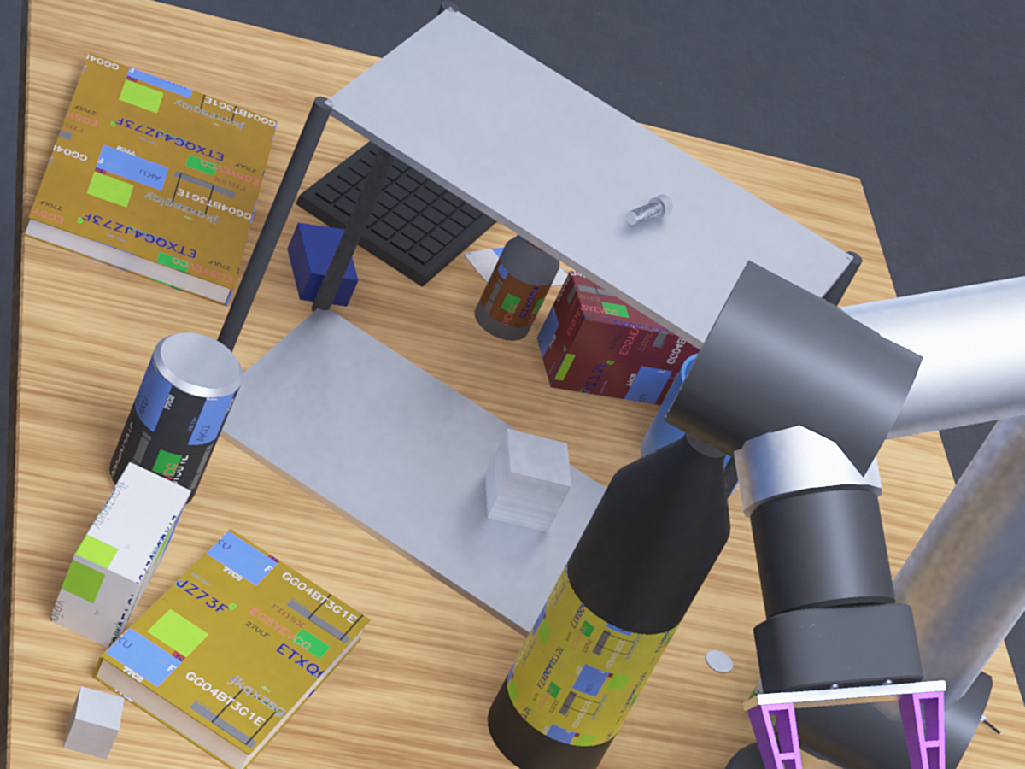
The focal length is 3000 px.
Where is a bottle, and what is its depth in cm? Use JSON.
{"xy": [614, 608], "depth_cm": 201.3}
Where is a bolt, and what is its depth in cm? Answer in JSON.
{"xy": [651, 209], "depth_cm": 211.2}
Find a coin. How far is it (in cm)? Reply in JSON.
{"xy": [718, 661], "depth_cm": 227.5}
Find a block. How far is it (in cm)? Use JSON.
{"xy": [316, 261], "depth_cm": 241.8}
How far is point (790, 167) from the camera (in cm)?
285.2
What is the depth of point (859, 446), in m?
1.695
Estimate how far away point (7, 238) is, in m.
3.494
